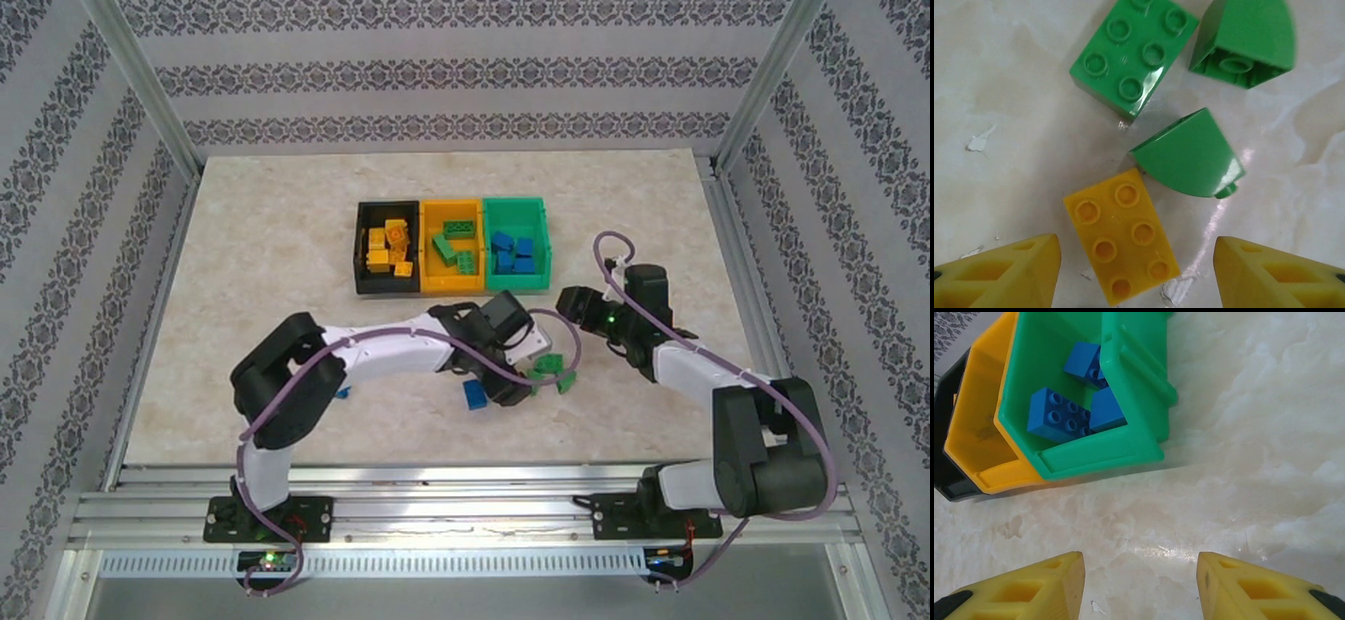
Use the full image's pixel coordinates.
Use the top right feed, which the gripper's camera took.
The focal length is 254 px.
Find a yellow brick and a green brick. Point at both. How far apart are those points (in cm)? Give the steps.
Yellow brick: at (1121, 243), depth ≈ 9.8 cm
Green brick: at (1133, 54), depth ≈ 9.8 cm
Offset across the image ≈ 7.3 cm
Depth offset = 9.8 - 9.8 = 0.0 cm
Straight-line distance = sqrt(offset across the image^2 + depth offset^2) = sqrt(7.3^2 + 0.0^2) = 7.3 cm
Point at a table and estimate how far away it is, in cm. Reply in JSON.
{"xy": [1011, 96], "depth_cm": 11.4}
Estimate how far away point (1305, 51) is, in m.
0.125
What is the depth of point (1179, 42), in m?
0.100
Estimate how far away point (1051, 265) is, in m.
0.086
